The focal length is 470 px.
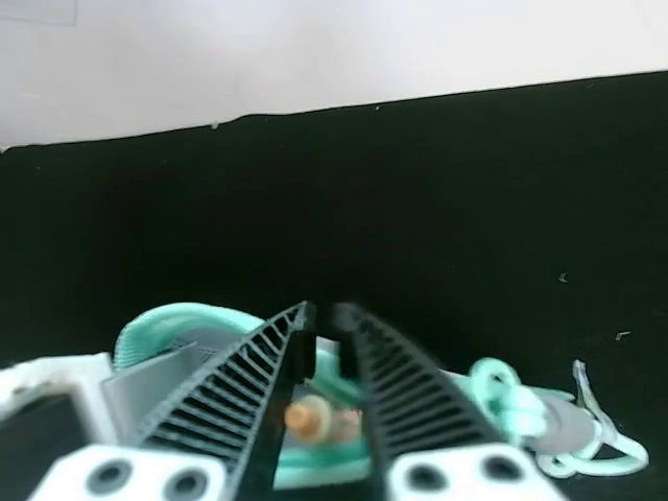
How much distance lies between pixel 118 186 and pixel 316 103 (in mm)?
232

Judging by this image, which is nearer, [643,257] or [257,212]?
[643,257]

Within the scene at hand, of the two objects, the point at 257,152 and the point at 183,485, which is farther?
the point at 257,152

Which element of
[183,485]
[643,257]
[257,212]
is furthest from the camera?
[257,212]

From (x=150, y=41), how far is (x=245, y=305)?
0.242 meters

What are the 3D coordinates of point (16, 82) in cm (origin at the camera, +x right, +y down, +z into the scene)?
(-31.8, -16.3, 47.9)

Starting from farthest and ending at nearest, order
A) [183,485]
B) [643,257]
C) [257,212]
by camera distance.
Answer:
1. [257,212]
2. [643,257]
3. [183,485]

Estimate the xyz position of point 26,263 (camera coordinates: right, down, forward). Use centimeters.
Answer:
(-33.3, 2.2, 52.1)

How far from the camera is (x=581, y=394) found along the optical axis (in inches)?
11.59

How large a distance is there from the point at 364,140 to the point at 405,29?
0.303 ft

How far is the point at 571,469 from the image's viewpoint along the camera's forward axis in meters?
0.278

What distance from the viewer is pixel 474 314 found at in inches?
13.51

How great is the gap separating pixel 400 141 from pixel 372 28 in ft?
0.299

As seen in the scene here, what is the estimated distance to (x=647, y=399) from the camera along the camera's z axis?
28.2 centimetres

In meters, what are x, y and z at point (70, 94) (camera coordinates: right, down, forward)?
(-0.261, -0.150, 0.476)

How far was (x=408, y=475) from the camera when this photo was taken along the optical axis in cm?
7.7

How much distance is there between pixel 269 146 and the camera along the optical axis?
0.445 m

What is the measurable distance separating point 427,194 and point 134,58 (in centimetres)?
29.1

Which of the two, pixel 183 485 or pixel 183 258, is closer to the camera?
pixel 183 485

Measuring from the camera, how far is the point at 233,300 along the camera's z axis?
413mm

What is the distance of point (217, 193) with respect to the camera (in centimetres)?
45.7

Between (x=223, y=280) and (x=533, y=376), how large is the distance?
0.860 ft

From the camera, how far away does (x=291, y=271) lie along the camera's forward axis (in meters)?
0.404
